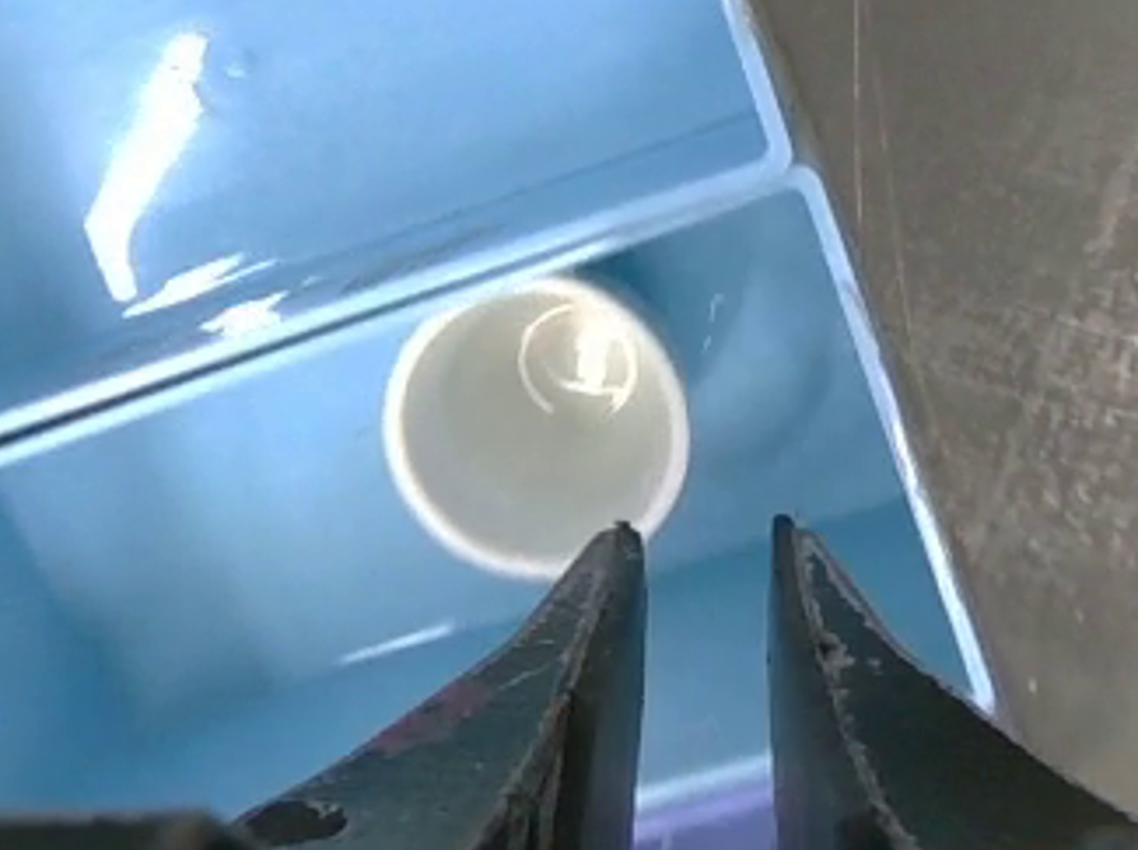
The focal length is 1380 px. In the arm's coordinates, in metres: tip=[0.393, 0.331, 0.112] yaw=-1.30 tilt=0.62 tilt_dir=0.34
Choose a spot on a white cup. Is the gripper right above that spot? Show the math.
White cup: pixel (537, 400)
Going straight down, the gripper lands at: (739, 363)
Offset right in the image: about -0.034 m
Offset up in the image: about -0.005 m
Image right, in the arm's axes = (cos(yaw), sin(yaw)) = (cos(-1.30), sin(-1.30)) = (0.267, -0.964)
Image up, in the arm's axes = (-sin(yaw), cos(yaw)) = (0.964, 0.267)
Move = offset right * image right + offset up * image up = -0.034 * (0.267, -0.964) + (-0.005) * (0.964, 0.267) = (-0.014, 0.031) m
New position = tip + move = (0.393, 0.331) + (-0.014, 0.031) = (0.379, 0.362) m
Length of the move = sqrt((-0.014)^2 + 0.031^2) = 0.034 m
Lined up (within 0.02 m)? 0.034 >= 0.02, so no
